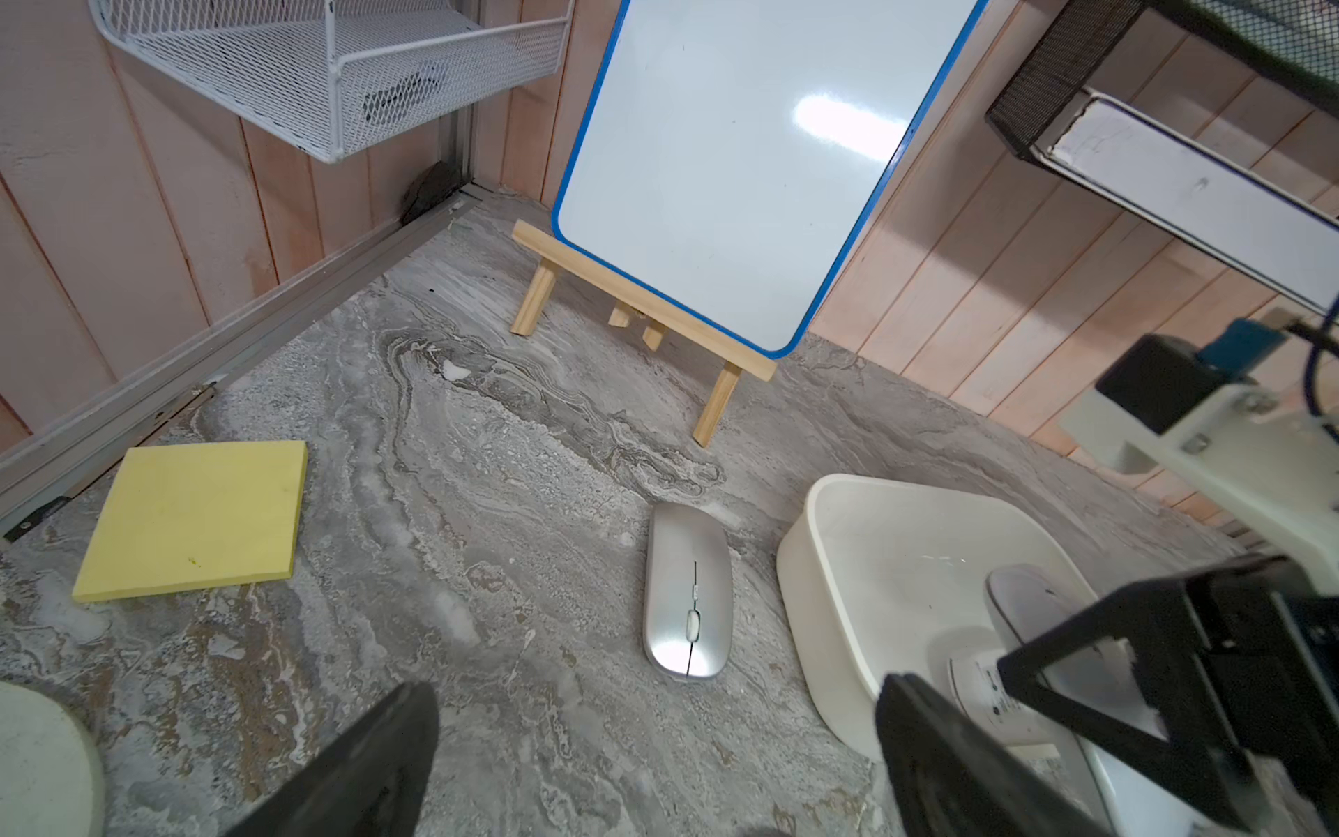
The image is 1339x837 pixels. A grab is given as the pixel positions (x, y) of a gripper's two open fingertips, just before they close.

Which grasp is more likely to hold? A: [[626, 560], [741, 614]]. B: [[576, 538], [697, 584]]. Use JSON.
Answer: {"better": "A", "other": "finger_hits_object"}

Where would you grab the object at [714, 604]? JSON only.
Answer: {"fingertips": [[626, 570], [739, 598]]}

